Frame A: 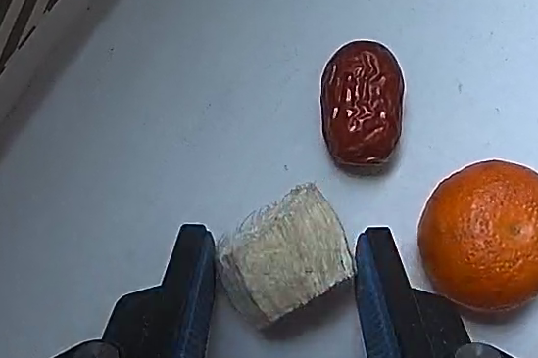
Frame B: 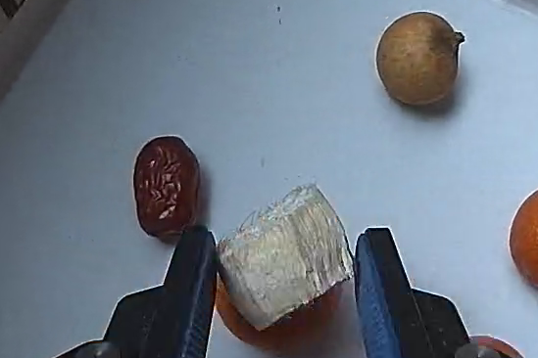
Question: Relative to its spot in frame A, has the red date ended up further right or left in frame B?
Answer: left

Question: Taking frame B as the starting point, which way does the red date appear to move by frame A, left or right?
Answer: right

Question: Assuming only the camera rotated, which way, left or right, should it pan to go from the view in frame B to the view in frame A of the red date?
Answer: left

